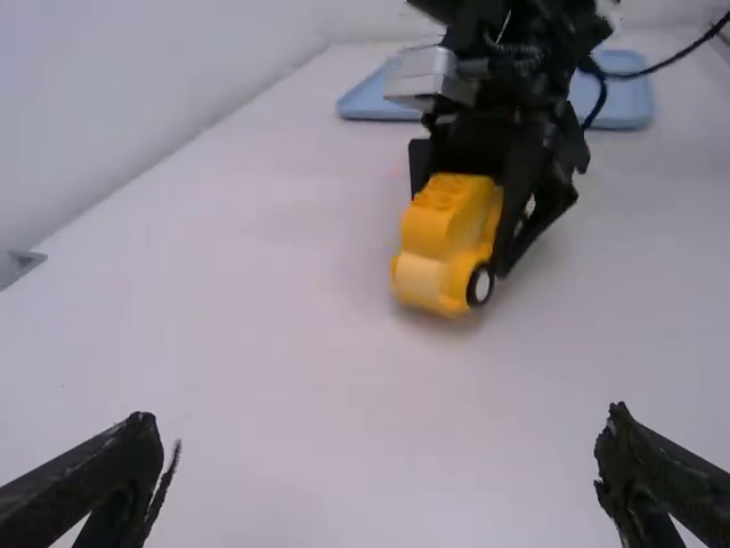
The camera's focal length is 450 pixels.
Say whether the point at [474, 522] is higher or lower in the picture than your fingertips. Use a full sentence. The point at [474, 522] is lower in the picture.
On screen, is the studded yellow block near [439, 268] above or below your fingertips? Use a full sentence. In the image, the studded yellow block near [439, 268] is above the fingertips.
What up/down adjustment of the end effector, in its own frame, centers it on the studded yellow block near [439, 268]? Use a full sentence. The gripper's vertical error to the studded yellow block near [439, 268], expressed in its own frame, is 34 mm down.
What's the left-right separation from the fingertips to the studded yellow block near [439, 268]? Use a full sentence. The TCP must translate sideways to align with the studded yellow block near [439, 268], by 36 mm right.
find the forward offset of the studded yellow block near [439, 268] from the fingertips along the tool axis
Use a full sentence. The approach-axis offset between the TCP and the studded yellow block near [439, 268] is 160 mm.
